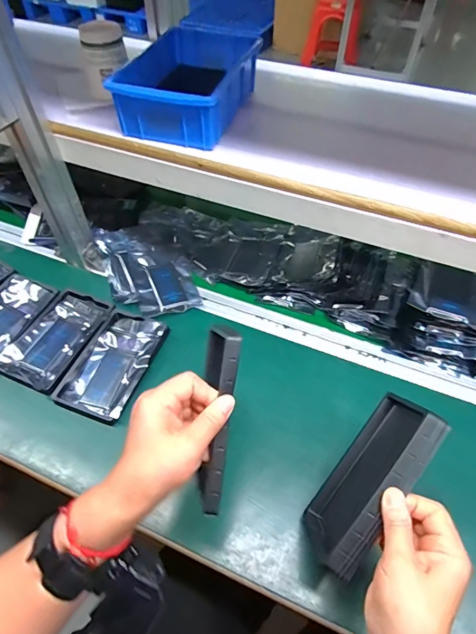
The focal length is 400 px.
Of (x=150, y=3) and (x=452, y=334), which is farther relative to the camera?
(x=150, y=3)

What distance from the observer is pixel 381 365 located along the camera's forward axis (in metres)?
0.577

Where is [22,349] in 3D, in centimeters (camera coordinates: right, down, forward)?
(-30.1, 4.5, 56.4)

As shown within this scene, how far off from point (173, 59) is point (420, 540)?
2.049 feet

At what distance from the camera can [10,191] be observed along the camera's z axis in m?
0.736

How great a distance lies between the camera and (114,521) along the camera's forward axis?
0.304m

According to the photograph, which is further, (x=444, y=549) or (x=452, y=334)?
(x=452, y=334)

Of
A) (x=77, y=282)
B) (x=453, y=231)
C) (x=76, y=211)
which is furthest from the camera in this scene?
(x=77, y=282)

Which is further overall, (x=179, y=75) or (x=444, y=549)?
(x=179, y=75)

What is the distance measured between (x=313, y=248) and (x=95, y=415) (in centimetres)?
40.0

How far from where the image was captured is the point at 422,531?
1.096 feet

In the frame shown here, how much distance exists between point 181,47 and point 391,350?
514mm

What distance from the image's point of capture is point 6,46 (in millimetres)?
440

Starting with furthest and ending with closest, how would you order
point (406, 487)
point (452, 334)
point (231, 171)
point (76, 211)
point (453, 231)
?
point (76, 211) > point (452, 334) > point (231, 171) > point (453, 231) > point (406, 487)

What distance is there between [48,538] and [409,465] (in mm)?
295

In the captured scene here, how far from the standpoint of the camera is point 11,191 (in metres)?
0.737

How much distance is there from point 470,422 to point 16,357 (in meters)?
0.612

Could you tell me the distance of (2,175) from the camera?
28.70 inches

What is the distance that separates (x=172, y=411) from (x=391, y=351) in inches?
14.43

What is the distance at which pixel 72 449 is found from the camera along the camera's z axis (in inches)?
19.25

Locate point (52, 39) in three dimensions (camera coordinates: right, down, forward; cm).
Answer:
(-34.3, -51.4, 74.7)

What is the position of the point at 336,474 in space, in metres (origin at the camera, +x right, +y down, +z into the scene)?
(0.105, 0.167, 0.428)

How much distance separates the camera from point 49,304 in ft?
2.003
